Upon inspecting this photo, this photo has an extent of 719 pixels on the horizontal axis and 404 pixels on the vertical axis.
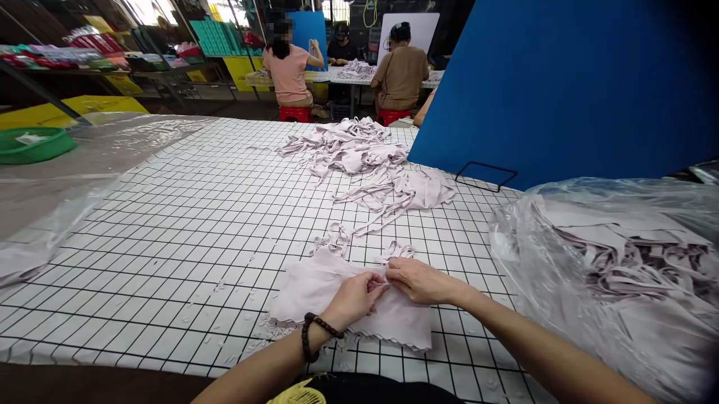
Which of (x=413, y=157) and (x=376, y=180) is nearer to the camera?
(x=376, y=180)

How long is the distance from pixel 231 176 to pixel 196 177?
12.4 centimetres

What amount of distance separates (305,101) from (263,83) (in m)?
0.598

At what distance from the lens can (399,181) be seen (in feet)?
2.051

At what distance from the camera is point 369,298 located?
0.314 meters

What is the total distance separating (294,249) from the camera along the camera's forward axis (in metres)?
0.430

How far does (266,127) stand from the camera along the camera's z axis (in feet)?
3.010

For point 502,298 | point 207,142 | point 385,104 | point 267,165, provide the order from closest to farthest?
point 502,298 → point 267,165 → point 207,142 → point 385,104

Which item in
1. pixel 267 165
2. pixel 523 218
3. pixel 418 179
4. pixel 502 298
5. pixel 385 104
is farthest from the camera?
pixel 385 104

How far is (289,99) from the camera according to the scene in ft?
5.733

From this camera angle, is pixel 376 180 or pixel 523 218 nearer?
pixel 523 218

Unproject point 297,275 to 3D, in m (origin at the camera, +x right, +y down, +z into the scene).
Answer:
(-0.135, 0.213, 0.373)

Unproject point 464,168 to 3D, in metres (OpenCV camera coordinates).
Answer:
(0.389, -0.163, 0.683)

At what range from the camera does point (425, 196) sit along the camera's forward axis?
0.562 metres

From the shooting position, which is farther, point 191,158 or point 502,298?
point 191,158

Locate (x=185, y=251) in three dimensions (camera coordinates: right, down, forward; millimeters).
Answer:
(-433, 163, 411)

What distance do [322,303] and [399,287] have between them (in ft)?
0.504

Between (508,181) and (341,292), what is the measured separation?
72.8 centimetres

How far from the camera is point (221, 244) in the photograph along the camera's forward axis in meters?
0.431

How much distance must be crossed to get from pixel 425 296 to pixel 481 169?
0.611 m

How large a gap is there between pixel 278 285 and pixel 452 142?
28.24 inches

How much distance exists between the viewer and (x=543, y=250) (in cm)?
36.5

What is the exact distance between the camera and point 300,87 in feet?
5.564
